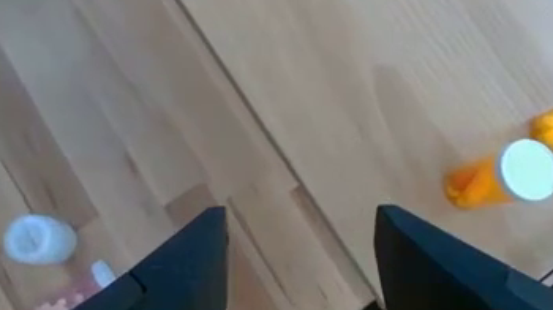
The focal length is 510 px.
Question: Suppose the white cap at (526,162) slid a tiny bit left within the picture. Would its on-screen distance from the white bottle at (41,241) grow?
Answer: no

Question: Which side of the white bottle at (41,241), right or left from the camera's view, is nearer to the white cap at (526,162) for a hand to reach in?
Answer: right

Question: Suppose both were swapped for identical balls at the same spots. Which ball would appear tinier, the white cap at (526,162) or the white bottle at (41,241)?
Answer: the white bottle

